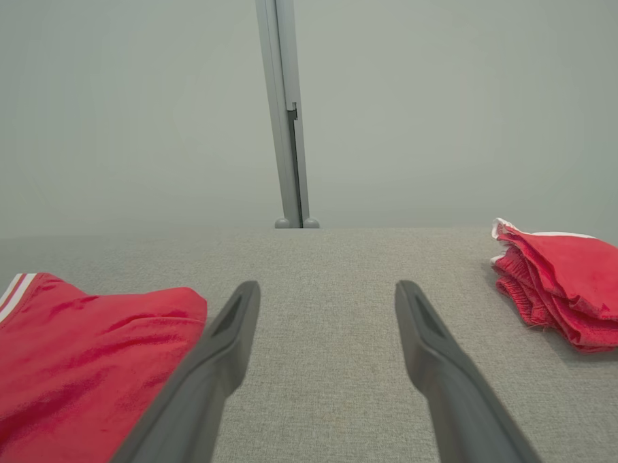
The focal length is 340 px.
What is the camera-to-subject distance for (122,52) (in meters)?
0.726

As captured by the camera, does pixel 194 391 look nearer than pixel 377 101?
Yes

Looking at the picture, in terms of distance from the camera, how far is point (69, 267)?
0.436 meters

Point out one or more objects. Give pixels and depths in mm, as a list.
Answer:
- garment (43,368): 224 mm

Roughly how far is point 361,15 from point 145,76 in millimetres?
458

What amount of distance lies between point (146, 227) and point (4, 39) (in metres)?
0.486

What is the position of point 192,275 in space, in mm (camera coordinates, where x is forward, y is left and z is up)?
(384, 133, -50)

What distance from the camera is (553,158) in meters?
0.691

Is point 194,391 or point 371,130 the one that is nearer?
point 194,391

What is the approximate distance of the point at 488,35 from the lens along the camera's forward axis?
622 millimetres

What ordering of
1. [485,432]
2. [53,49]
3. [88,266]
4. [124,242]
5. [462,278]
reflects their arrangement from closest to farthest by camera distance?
[485,432], [462,278], [88,266], [124,242], [53,49]

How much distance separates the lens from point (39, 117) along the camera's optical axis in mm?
809

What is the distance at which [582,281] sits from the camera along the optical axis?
0.268m

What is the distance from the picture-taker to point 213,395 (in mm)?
70

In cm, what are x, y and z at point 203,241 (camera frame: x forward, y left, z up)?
(47.4, 14.8, -1.4)

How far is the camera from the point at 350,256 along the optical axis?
40.4cm

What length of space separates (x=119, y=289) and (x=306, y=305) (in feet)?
0.692

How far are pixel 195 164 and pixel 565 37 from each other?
784mm
